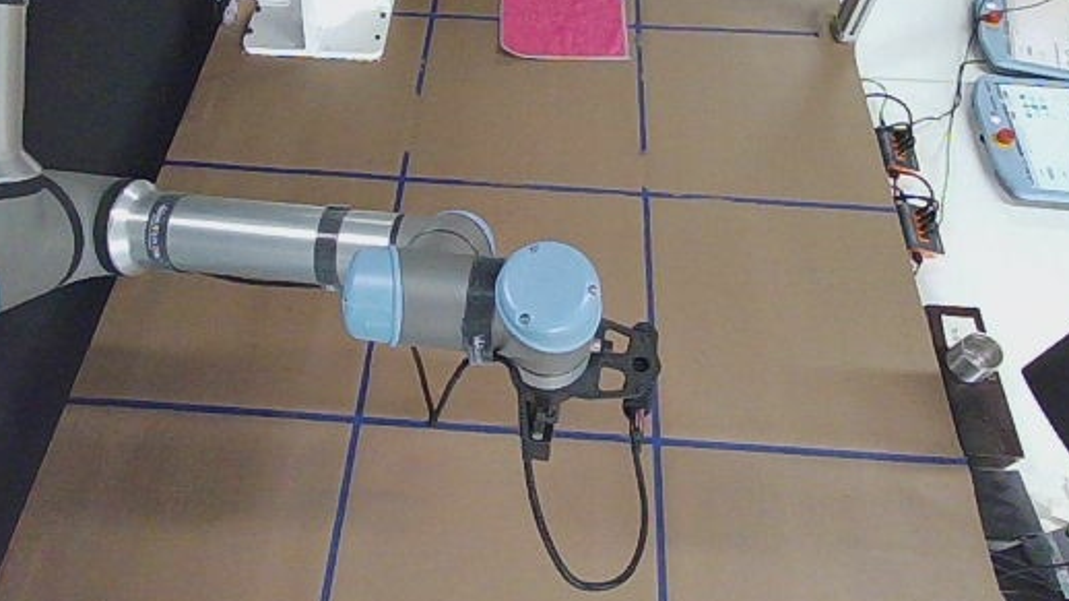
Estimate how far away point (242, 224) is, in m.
0.708
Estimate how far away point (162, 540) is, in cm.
93.6
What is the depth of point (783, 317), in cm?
111.1
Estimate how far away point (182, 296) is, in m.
1.127
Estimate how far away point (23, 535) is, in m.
0.937
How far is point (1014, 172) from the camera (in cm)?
135.2
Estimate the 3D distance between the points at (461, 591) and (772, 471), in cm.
42.0
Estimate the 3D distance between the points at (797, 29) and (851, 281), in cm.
54.9
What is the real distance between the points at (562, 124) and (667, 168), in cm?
19.5
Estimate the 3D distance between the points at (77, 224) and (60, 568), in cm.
50.0
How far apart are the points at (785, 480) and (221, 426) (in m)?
0.739
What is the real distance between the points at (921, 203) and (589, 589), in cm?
85.6
